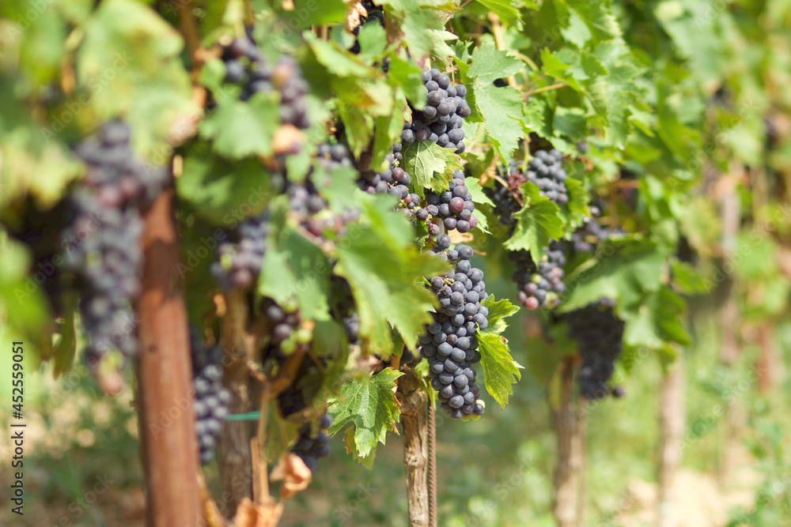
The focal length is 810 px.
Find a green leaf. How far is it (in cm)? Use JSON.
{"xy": [383, 278], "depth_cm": 70.1}
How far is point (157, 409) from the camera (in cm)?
63.3
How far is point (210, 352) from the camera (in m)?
0.694
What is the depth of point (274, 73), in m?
0.627
